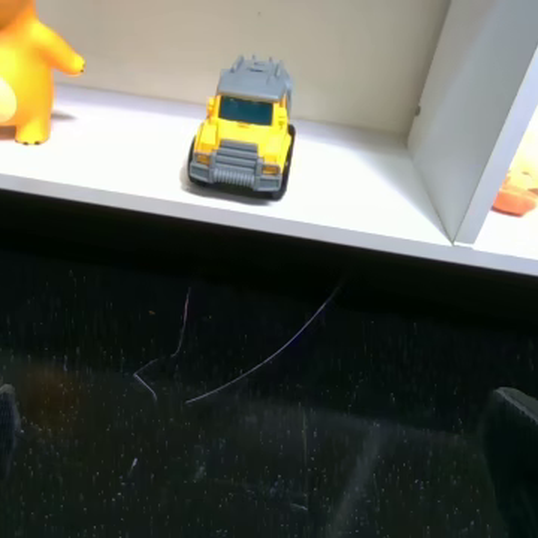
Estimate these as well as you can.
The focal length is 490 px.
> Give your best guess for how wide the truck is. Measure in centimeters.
The real width of the truck is roughly 5.4 centimeters.
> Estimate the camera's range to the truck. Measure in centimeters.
Along the camera's viewing axis, the truck is 28.4 centimeters out.
